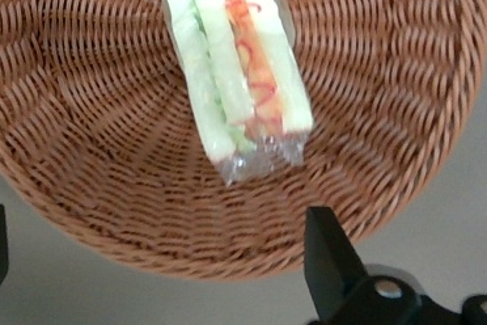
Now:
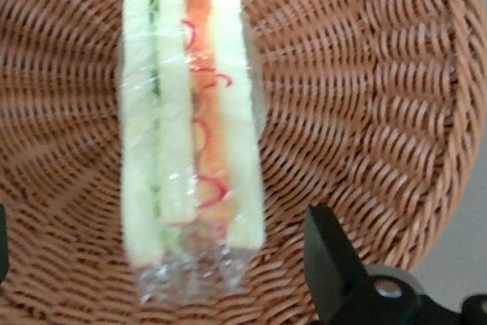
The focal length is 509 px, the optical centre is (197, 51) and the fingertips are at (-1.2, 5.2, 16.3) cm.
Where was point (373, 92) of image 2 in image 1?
[390, 1]
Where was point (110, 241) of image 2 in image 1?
[190, 180]
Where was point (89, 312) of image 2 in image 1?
[186, 238]
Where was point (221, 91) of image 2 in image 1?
[254, 16]
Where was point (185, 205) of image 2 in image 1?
[244, 103]
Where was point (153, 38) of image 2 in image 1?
out of view
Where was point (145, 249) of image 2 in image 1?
[220, 147]
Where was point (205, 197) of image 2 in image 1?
[259, 97]
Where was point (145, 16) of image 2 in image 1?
out of view
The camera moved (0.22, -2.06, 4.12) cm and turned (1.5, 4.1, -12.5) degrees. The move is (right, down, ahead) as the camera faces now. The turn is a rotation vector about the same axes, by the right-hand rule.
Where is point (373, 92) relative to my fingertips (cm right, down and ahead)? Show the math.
Same point in image 1: (390, 1)
Lens distortion: small
Corrected for the turn = (390, 1) rotated by (-1.5, -4.1, 12.5) degrees = (354, 53)
Shift in y = 53 - 92 = -39 px
Pixels from centre = 53 - 51 = 2 px
Depth = (focal length * move down - pixels from centre * move ahead) / shift = (509 * (-2.06) - 2 * 4.12) / (-39) = (-1048.54 - 8.24) / (-39) = -1056.78 / (-39) = 27.1 cm
Right of the camera = (x - centre x) * depth / focal length = (373 - 197) * 27.1 / 509 = 9.4 cm
Down from the camera = (y - centre y) * depth / focal length = (92 - 51) * 27.1 / 509 = 2.2 cm
From the fingertips = (right, down, depth) - fingertips = (9.4, 2.2, 27.1) - (-1.2, 5.2, 16.3) = (10.6, -3.0, 10.8) cm
If I closed now, would that point be between the fingertips? no
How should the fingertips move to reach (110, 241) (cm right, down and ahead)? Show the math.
Same point in image 1: (190, 180)
Lens distortion: small
Corrected for the turn = (190, 180) rotated by (-1.5, -4.1, 12.5) degrees = (124, 186)
Shift in y = 186 - 241 = -55 px
Pixels from centre = 186 - 51 = 135 px
Depth = (focal length * move down - pixels from centre * move ahead) / shift = (509 * (-2.06) - 135 * 4.12) / (-55) = (-1048.54 - 556.2) / (-55) = -1604.74 / (-55) = 29.2 cm
Right of the camera = (x - centre x) * depth / focal length = (110 - 197) * 29.2 / 509 = -5.0 cm
Down from the camera = (y - centre y) * depth / focal length = (241 - 51) * 29.2 / 509 = 10.9 cm
From the fingertips = (right, down, depth) - fingertips = (-5.0, 10.9, 29.2) - (-1.2, 5.2, 16.3) = (-3.8, 5.7, 12.9) cm
If I closed now, would that point be between the fingertips? no
